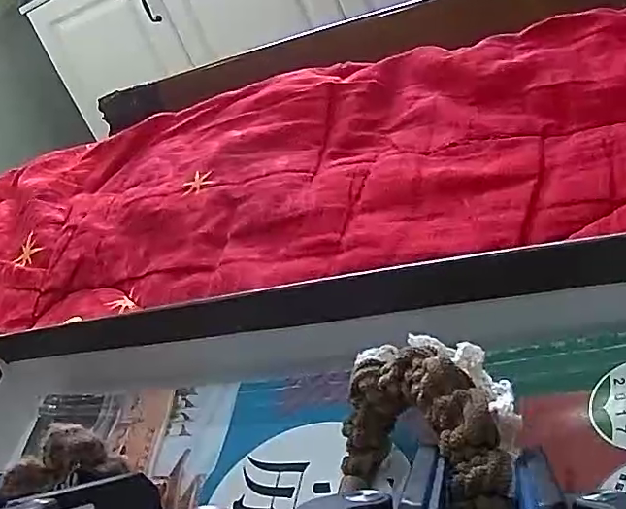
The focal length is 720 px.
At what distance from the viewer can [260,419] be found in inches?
9.14

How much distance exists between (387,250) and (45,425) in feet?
0.53

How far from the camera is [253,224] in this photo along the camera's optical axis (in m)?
0.34

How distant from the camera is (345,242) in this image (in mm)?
300

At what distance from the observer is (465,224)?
277 mm

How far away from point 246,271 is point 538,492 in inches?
8.87

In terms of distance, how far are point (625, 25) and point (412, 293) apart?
0.740 ft

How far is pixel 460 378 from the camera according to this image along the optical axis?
0.467ft

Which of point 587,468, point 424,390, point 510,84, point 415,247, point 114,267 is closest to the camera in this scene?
point 424,390

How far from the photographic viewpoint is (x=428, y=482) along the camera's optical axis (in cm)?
11.1

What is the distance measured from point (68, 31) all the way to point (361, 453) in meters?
2.02

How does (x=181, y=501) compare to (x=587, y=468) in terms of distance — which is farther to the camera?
(x=181, y=501)

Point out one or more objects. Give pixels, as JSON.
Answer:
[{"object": "braided ring", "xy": [427, 413]}]

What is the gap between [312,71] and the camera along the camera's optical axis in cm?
44.0

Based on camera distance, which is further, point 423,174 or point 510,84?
point 510,84

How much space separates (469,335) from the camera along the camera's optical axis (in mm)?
208

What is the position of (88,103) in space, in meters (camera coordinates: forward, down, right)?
(2.071, -0.446, -0.686)

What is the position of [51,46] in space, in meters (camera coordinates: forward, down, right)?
(1.970, -0.600, -0.788)
